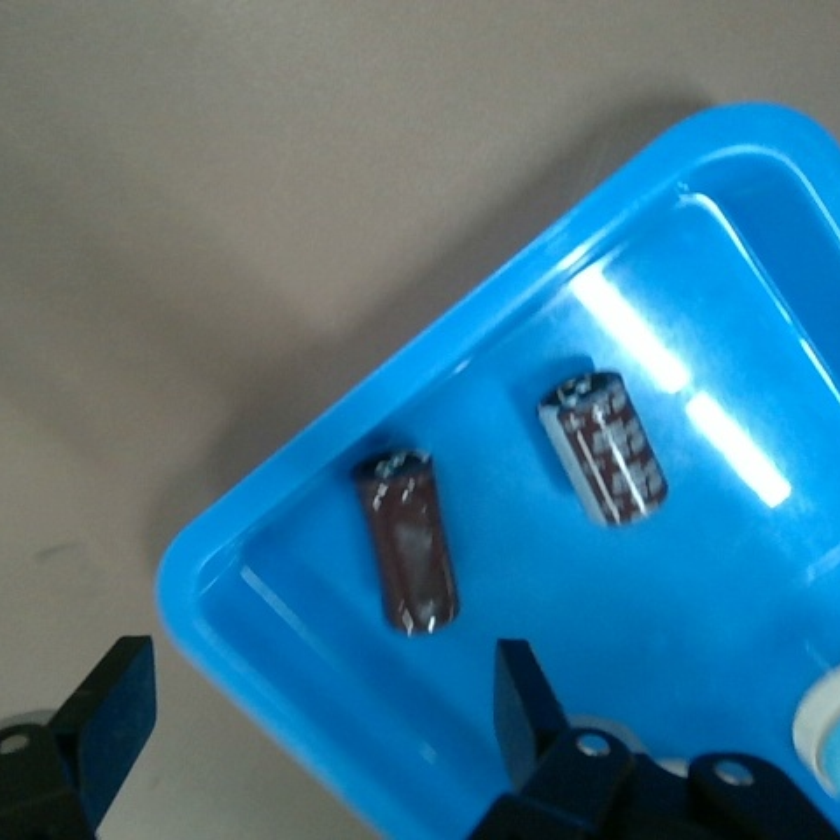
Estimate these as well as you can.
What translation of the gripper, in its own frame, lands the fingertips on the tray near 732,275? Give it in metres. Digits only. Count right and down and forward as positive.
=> [+0.133, -0.107, +0.071]
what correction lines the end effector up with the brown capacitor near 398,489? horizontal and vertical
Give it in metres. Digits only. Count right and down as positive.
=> [+0.021, -0.037]
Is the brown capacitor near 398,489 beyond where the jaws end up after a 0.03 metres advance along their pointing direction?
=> Yes.
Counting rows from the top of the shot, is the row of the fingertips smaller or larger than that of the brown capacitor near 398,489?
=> Larger.
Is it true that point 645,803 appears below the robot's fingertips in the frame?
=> Yes.
